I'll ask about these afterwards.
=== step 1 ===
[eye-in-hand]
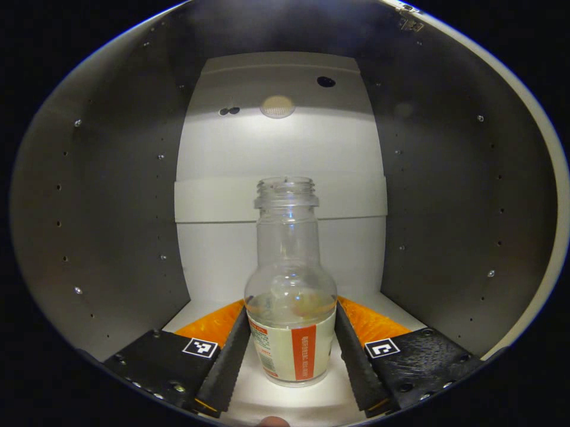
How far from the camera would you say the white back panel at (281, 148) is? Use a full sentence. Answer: By my estimate, the white back panel at (281, 148) is 26.6 centimetres from the camera.
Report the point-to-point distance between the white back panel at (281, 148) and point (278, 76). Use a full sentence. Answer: The distance separating the white back panel at (281, 148) and point (278, 76) is roughly 18.8 centimetres.
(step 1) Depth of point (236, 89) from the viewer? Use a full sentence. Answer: The picture puts point (236, 89) at a depth of 27.1 centimetres.
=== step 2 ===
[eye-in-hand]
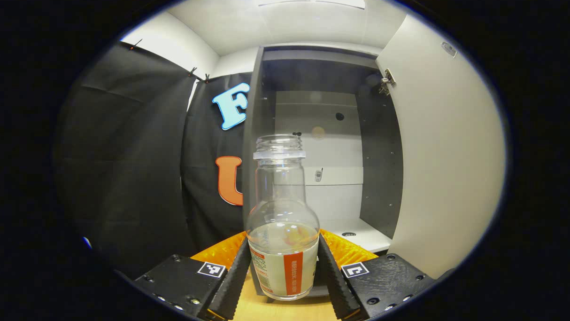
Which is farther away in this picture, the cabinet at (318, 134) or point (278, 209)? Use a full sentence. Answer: Of the cabinet at (318, 134) and point (278, 209), the more distant from the viewpoint is the cabinet at (318, 134).
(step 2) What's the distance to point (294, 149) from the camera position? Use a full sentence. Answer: The depth of point (294, 149) is 10.4 centimetres.
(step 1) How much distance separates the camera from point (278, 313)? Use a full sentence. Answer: The distance between the lens and point (278, 313) is 8.8 centimetres.
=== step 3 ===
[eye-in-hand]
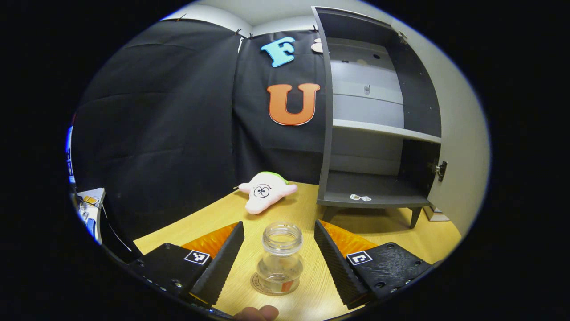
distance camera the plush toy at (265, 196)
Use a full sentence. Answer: From the viewpoint of this photo, the plush toy at (265, 196) is 40.6 centimetres away.
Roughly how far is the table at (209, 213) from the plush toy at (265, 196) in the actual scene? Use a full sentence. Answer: The vector from the table at (209, 213) to the plush toy at (265, 196) has a length of 18.1 centimetres.
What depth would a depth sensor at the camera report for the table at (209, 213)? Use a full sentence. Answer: Measured from the camera, the table at (209, 213) is 35.4 centimetres away.
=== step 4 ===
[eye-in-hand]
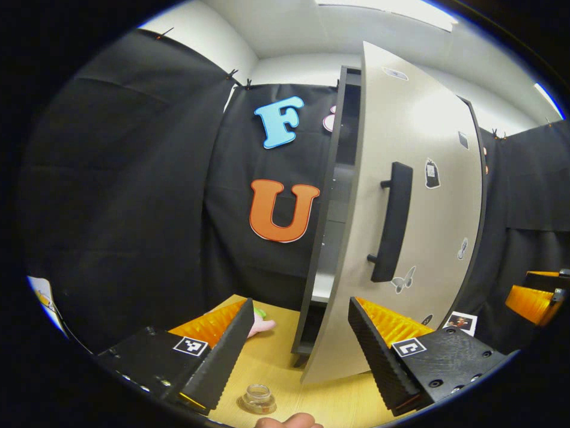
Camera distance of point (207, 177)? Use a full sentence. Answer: The picture puts point (207, 177) at a depth of 85.8 centimetres.
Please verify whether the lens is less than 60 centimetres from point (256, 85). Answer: No
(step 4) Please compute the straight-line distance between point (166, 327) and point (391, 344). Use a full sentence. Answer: As the crow flies, point (166, 327) to point (391, 344) is 103.3 centimetres.
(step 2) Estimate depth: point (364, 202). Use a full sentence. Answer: The camera is separated from point (364, 202) by 47.1 centimetres.
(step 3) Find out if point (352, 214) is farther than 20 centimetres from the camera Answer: Yes
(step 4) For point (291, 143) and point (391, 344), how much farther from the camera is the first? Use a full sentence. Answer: Relative to point (391, 344), point (291, 143) is further back by 78.4 centimetres.
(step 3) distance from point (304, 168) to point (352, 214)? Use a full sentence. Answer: Between point (304, 168) and point (352, 214), the distance is 39.3 centimetres.
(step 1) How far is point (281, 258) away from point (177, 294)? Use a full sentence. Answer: Measured in 3D, the distance from point (281, 258) to point (177, 294) is 24.7 centimetres.
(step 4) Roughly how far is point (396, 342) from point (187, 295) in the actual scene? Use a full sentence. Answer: A string stretched from point (396, 342) to point (187, 295) would measure 97.5 centimetres.
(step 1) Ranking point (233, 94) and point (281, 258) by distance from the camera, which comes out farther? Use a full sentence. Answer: Of point (233, 94) and point (281, 258), the one farther from the camera is point (233, 94).
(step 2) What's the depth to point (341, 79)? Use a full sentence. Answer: Measured from the camera, point (341, 79) is 40.1 centimetres away.
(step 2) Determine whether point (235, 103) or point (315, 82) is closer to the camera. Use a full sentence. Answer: Looking at point (235, 103) and point (315, 82), what sits nearer the lens is point (315, 82).
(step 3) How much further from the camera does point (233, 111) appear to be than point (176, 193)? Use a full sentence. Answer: From the viewpoint, point (233, 111) is farther than point (176, 193) by approximately 21.0 centimetres.
